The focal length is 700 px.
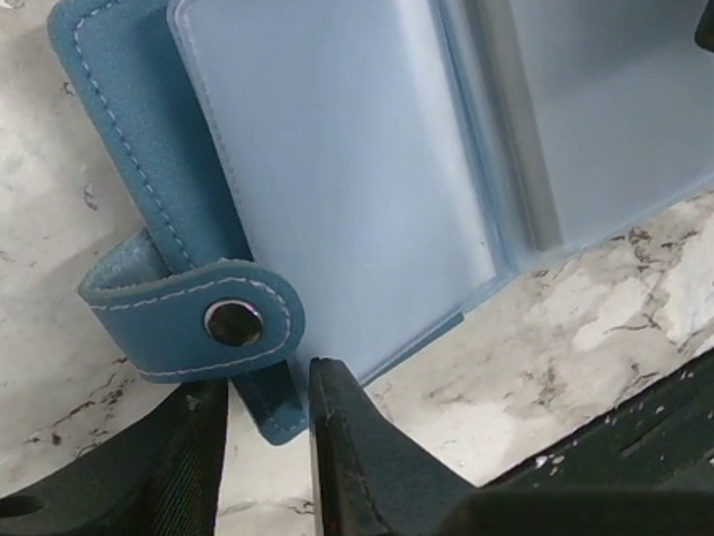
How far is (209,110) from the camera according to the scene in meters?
0.117

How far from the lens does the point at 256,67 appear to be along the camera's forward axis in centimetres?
12.1

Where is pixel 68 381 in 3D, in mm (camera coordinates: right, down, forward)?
(-64, 25, 150)

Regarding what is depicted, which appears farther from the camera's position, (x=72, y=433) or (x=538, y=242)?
(x=538, y=242)

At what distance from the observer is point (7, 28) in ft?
0.400

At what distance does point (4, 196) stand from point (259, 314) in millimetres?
59

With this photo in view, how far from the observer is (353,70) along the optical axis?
13.5 centimetres

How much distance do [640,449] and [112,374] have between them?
6.98 inches

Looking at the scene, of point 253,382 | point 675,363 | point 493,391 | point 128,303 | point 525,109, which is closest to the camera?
point 128,303

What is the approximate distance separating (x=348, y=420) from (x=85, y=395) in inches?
3.04

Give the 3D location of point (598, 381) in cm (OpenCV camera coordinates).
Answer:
(7.3, 3.5, 21.9)

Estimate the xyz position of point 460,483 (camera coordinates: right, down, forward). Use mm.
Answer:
(12, 25, 83)

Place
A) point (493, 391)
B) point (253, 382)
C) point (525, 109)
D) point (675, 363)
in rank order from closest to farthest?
point (253, 382) → point (525, 109) → point (493, 391) → point (675, 363)

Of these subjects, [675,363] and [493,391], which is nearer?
[493,391]

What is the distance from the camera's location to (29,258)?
0.451 feet

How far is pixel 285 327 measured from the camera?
0.117 metres

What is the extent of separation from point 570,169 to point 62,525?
140 mm

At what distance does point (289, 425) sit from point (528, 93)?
0.290 ft

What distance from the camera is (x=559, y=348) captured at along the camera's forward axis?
0.681 ft

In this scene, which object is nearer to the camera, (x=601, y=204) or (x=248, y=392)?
(x=248, y=392)

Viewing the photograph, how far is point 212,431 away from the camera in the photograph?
11.8 cm

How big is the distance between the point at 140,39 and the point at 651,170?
0.126 metres

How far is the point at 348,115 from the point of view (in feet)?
0.448
